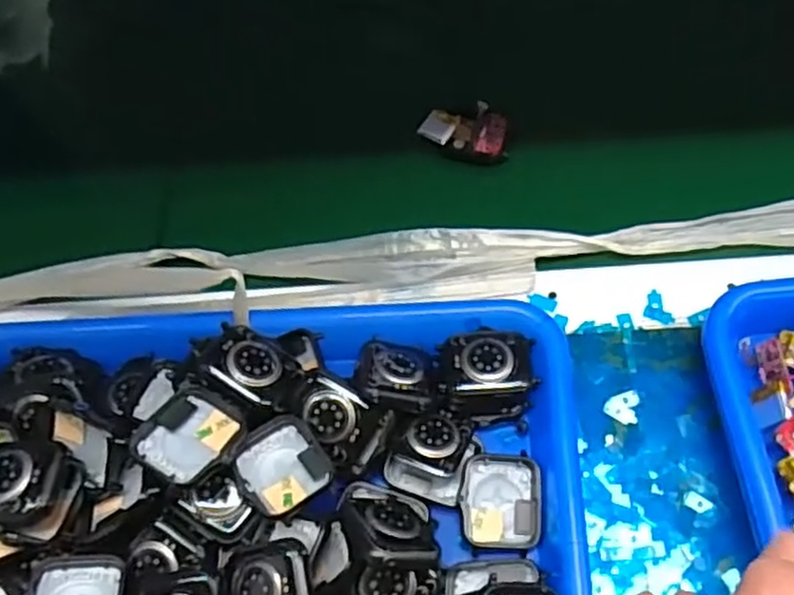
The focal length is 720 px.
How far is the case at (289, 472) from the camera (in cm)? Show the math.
Endpoints: (244, 493), (317, 441)
Real size ≈ 4.0 cm
Apparent size = √((317 - 244)² + (493 - 441)²) = 90 px
Depth = focal length · real size / apparent size = 720 · 4.0 / 90 = 32.0 cm
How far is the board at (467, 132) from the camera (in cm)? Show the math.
Endpoints: (416, 132), (507, 132)
Real size ≈ 5.8 cm
Apparent size = 507 - 416 = 91 px
Depth = focal length · real size / apparent size = 720 · 5.8 / 91 = 45.9 cm
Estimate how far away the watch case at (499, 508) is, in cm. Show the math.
Endpoints: (499, 455), (499, 549)
Real size ≈ 4.3 cm
Apparent size = 549 - 455 = 94 px
Depth = focal length · real size / apparent size = 720 · 4.3 / 94 = 32.9 cm
